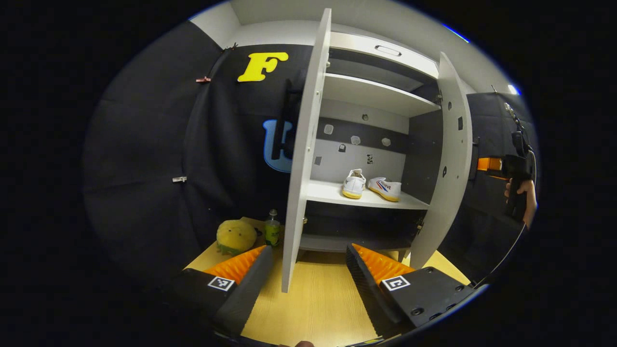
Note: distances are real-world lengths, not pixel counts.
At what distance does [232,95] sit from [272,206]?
0.801m

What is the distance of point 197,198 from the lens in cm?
76.4

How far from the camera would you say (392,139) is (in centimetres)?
65.0

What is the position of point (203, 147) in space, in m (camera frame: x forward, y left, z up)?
(0.745, 0.616, 0.183)

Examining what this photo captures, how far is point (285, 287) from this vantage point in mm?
244

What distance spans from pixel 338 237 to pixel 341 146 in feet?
1.462

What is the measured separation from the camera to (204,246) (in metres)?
0.773

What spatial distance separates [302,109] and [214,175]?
0.831 meters

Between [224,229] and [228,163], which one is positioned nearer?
[224,229]

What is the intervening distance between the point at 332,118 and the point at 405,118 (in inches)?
15.33

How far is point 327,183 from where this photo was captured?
652 mm

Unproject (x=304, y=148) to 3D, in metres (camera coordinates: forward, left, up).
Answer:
(0.191, 0.004, 0.037)

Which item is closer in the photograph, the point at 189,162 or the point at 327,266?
the point at 327,266

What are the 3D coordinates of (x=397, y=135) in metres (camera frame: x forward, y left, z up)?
(0.644, -0.446, 0.221)

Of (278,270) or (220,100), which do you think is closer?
(278,270)

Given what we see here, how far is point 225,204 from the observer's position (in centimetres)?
82.4

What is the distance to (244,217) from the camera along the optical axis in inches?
33.44

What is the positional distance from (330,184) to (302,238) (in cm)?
27.7

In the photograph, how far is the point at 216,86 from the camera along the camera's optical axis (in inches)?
27.06

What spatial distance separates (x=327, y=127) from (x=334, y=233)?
20.32 inches

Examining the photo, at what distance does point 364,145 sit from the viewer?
666 mm

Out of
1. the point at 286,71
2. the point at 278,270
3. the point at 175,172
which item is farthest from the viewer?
the point at 286,71

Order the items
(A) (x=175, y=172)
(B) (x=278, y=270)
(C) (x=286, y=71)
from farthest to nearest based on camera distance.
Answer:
(C) (x=286, y=71) → (A) (x=175, y=172) → (B) (x=278, y=270)
